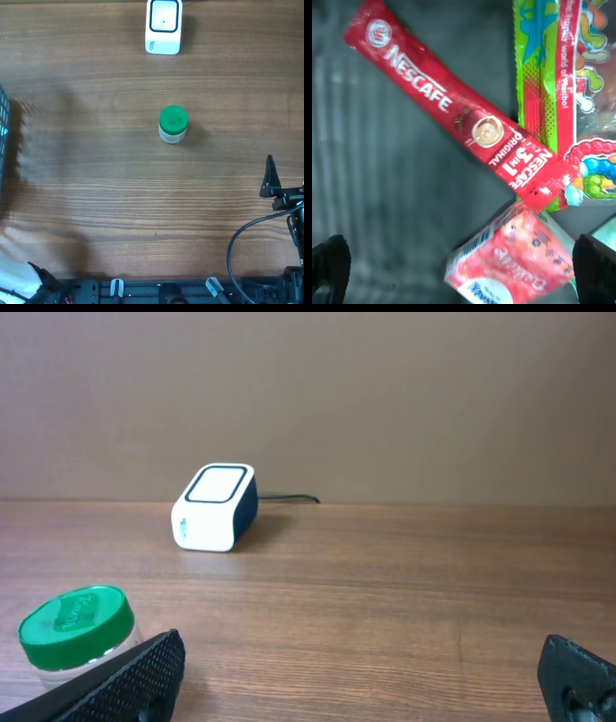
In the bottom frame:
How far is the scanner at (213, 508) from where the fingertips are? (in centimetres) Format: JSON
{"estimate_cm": 43.9}

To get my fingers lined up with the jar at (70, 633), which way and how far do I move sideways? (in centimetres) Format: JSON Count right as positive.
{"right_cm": -19.8}

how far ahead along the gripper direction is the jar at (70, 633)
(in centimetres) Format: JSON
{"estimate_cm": 11.9}

